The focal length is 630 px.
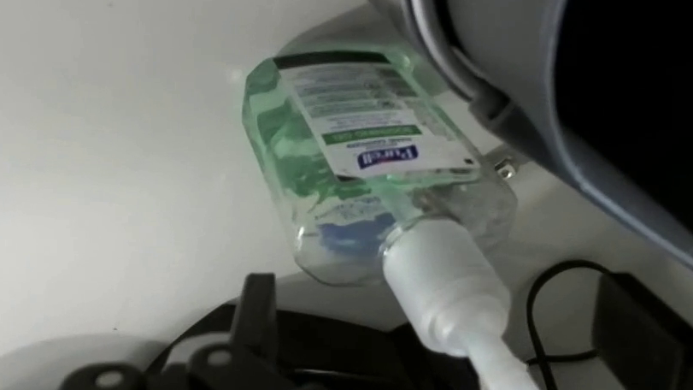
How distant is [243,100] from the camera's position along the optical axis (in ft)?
0.86

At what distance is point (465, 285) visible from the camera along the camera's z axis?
0.17 meters

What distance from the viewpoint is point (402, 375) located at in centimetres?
35.6

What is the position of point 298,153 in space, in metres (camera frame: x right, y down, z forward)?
(-0.015, -0.013, 0.200)

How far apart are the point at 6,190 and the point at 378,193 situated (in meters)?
0.16

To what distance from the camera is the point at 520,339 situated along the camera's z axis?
427 millimetres

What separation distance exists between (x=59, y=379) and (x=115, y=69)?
180mm

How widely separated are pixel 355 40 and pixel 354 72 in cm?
2.8

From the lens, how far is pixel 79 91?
23.7cm

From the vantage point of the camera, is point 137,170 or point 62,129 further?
point 137,170

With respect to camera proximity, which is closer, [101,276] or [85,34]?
[85,34]

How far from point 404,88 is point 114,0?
0.354 ft

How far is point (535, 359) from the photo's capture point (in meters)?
0.44

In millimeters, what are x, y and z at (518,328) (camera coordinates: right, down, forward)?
(115, 90, 422)

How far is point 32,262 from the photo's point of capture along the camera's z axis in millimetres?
275

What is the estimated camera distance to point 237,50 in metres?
0.25

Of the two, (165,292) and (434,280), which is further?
(165,292)
